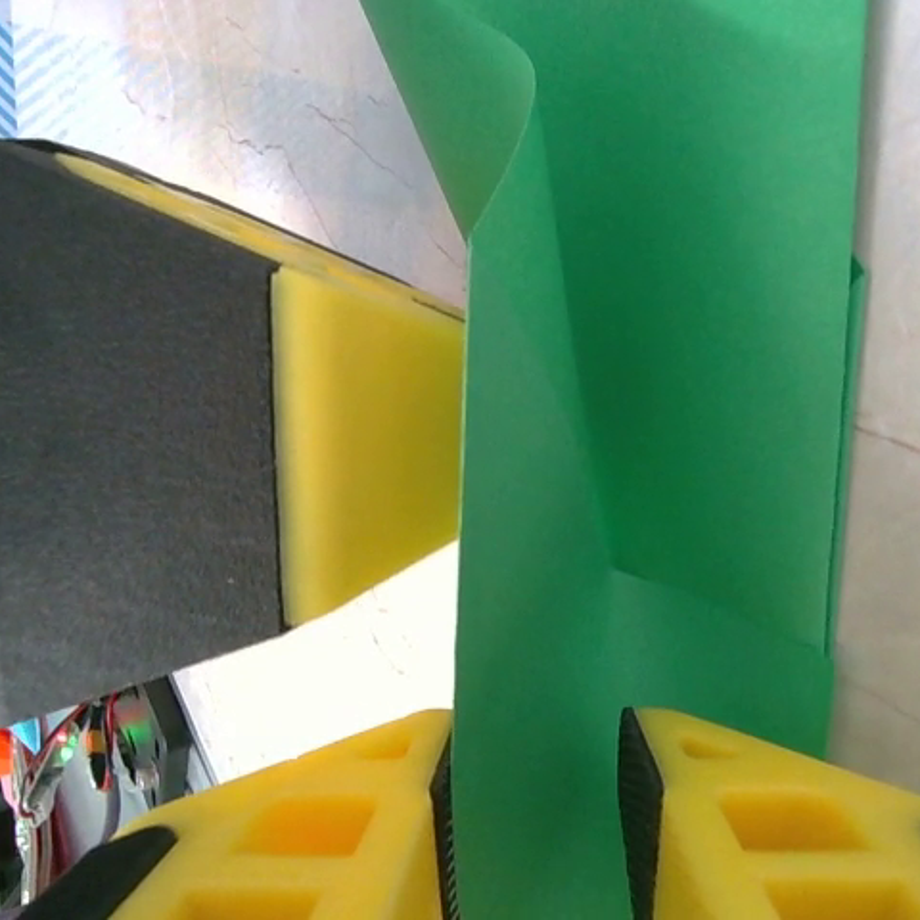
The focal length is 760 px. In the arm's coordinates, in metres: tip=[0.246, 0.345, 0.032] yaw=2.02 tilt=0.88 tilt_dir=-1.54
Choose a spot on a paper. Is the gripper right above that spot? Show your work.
Paper: at (646, 161)
Going straight down, the gripper lands at: (545, 746)
Gap right in the image ≈ 0.001 m
Gap up in the image ≈ 0.072 m
Image right, in the arm's axes = (cos(yaw), sin(yaw)) = (cos(2.02), sin(2.02)) = (-0.434, 0.901)
Image up, in the arm's axes = (-sin(yaw), cos(yaw)) = (-0.901, -0.434)
Move = gap right · image right + gap up · image up = 0.001 · (-0.434, 0.901) + 0.072 · (-0.901, -0.434) = (-0.065, -0.030) m
Goal = tip + move = (0.246, 0.345) + (-0.065, -0.030) = (0.181, 0.315) m
Length of the move = √((-0.065)² + (-0.030)²) = 0.072 m
Lined up (within 0.02 m)? 0.072 ≥ 0.02, so no
